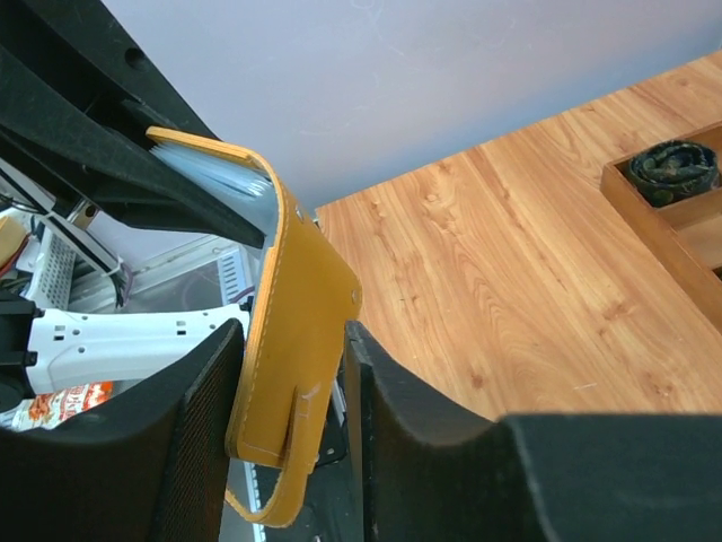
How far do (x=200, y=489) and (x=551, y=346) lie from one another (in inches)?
20.26

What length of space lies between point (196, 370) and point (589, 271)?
574 mm

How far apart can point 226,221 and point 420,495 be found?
6.26 inches

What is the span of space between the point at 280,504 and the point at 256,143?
0.59 metres

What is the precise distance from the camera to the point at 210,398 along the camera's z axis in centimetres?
9.9

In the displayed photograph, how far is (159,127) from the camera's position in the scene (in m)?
0.18

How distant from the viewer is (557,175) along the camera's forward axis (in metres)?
0.68

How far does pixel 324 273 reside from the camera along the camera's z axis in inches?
6.42

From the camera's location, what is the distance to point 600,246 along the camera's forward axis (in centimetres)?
60.3

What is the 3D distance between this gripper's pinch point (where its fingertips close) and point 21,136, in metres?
0.12

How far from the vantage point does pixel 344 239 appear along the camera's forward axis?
0.70 meters

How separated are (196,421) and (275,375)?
0.05 meters

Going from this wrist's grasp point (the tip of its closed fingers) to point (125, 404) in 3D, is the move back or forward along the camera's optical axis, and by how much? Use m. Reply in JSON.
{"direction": "back", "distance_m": 0.069}

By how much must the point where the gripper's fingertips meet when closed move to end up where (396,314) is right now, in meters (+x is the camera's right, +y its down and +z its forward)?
(0.063, 0.035, 0.466)

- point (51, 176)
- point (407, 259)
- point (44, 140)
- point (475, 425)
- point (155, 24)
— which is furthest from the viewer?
point (407, 259)

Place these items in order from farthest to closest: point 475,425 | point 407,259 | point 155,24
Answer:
point 407,259, point 155,24, point 475,425

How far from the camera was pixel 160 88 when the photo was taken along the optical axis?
18.1cm

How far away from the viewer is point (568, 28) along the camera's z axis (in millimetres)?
681

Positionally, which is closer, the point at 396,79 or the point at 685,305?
the point at 685,305

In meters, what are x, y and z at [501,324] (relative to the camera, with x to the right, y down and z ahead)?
(0.159, 0.061, 0.575)

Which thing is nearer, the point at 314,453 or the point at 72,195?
the point at 314,453

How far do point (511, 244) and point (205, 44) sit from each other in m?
0.45

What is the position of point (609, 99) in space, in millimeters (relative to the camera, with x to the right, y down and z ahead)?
(359, -248, 737)

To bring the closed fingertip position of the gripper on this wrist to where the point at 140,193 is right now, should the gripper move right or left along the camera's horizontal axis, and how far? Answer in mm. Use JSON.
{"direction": "left", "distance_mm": 73}

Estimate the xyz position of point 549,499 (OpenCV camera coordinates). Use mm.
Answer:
(12, 14, 32)

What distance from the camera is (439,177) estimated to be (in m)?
0.73

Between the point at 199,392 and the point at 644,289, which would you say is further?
the point at 644,289
